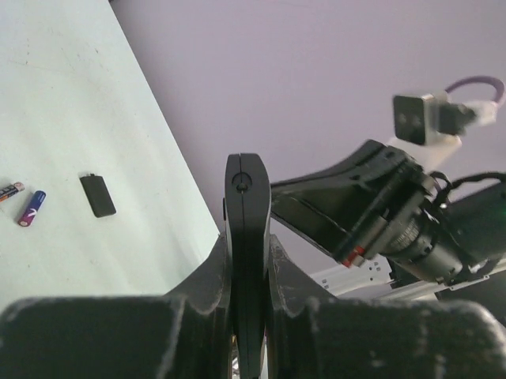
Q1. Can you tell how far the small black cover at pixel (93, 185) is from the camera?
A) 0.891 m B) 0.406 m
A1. B) 0.406 m

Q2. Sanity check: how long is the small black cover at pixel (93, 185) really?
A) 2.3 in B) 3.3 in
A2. A) 2.3 in

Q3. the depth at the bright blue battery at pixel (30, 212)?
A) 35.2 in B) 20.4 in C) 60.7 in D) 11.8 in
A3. D) 11.8 in

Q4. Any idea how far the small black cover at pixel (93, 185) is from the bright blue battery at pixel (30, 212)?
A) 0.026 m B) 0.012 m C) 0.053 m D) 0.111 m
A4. D) 0.111 m

